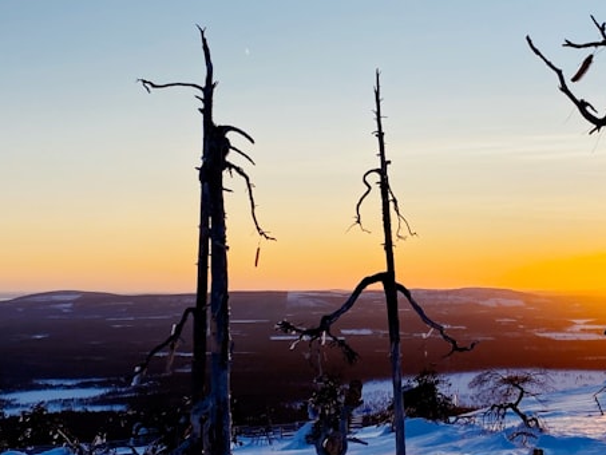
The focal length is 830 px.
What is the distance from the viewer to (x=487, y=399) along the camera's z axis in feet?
171

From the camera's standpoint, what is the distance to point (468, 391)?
7146 cm

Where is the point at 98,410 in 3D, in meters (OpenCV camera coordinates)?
(-16.08, 14.69, 72.45)

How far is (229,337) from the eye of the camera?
46.1 feet

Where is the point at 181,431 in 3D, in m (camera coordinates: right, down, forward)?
(-2.39, 4.18, 18.14)

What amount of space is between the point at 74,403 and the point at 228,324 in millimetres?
67305

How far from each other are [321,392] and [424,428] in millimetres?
6025

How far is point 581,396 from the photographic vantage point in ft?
158

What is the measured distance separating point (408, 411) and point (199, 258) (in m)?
26.3

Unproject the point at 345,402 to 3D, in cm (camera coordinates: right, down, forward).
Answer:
(132, 499, 2435)

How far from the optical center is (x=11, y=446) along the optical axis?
47849 millimetres

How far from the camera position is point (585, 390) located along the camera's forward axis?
53.2 metres

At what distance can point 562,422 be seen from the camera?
117 ft

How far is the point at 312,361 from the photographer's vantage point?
1631cm

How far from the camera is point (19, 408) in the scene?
74.3m

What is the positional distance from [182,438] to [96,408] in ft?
199
